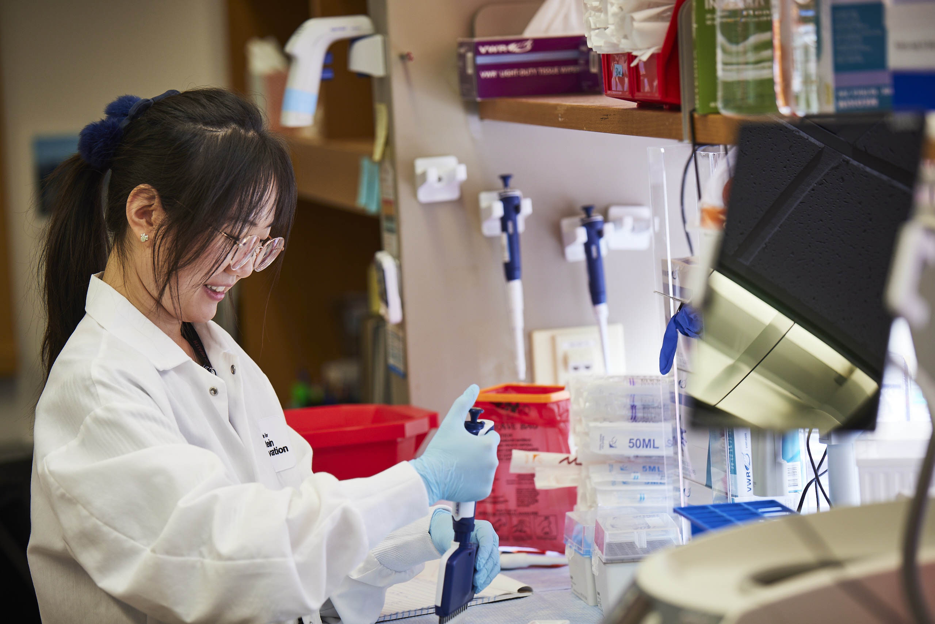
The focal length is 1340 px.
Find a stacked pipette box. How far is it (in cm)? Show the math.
Pixel: (626, 464)
Edge pixels: (619, 378), (634, 559)
Size in pixels = sqrt((634 - 619)^2 + (559 - 378)^2) = 182 px
Actual size ≈ 21.3 cm
Depth = focal length * actual size / size in pixels = 1340 * 21.3 / 182 = 156.8 cm
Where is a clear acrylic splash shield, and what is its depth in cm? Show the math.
Pixel: (675, 270)
Edge pixels: (670, 147), (680, 503)
Size in pixels = sqrt((680 - 670)^2 + (503 - 147)^2) = 356 px
Actual size ≈ 39.4 cm
Depth = focal length * actual size / size in pixels = 1340 * 39.4 / 356 = 148.3 cm
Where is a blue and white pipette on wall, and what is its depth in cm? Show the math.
Pixel: (513, 268)
Edge pixels: (508, 173), (521, 379)
Size in pixels = sqrt((521 - 508)^2 + (379 - 173)^2) = 206 px
Actual size ≈ 28.4 cm
Depth = focal length * actual size / size in pixels = 1340 * 28.4 / 206 = 184.7 cm
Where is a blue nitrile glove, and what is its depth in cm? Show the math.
Pixel: (458, 457)
Edge pixels: (451, 500), (471, 385)
Size in pixels = sqrt((471 - 451)^2 + (500 - 385)^2) = 117 px
Actual size ≈ 12.0 cm
Depth = focal length * actual size / size in pixels = 1340 * 12.0 / 117 = 137.4 cm
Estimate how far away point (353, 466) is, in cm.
173.8
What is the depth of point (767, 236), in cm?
112.1
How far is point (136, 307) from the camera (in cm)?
139.9
